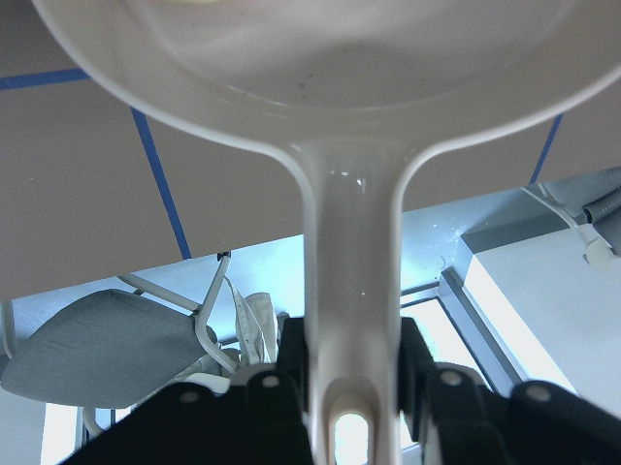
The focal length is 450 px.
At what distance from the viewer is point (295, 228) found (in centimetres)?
56.4

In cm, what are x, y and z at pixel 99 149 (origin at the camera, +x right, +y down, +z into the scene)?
(-20.1, -7.5, 41.7)

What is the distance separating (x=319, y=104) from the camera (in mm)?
190

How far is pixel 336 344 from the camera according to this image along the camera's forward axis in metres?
0.14

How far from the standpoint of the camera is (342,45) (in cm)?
18.6

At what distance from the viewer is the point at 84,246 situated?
1.589 feet

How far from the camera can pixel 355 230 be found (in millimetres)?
139

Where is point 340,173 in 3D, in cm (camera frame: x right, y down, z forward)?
(0.7, -1.8, 14.1)

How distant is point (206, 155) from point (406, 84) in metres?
0.31

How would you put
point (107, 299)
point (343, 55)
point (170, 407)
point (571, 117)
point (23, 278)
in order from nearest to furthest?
point (170, 407) → point (343, 55) → point (23, 278) → point (571, 117) → point (107, 299)

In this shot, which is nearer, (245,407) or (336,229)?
(245,407)

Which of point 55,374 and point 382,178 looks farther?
point 55,374

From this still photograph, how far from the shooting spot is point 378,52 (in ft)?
0.61

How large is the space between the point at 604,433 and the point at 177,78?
172 mm

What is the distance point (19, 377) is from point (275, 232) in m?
1.04

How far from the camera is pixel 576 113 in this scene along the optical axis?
1.923 feet

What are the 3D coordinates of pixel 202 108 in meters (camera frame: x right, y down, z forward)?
(-0.041, -0.043, 0.161)

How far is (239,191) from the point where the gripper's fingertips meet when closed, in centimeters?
36.4

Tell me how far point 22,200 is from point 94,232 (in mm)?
73

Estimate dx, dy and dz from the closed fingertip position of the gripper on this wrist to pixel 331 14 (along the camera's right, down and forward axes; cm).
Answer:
(-0.6, -12.6, 2.4)

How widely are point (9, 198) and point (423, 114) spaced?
409mm

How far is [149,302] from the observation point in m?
1.20

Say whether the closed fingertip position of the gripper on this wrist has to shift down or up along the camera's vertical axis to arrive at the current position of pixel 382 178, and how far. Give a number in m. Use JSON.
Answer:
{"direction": "up", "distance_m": 0.055}

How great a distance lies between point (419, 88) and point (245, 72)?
0.07 meters

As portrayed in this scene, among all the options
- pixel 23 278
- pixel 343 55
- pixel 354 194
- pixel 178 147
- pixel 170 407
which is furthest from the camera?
pixel 23 278

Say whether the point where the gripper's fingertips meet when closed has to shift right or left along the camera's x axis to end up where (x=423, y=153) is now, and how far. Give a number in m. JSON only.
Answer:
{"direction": "right", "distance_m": 0.021}

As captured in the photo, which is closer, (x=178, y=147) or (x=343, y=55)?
(x=343, y=55)
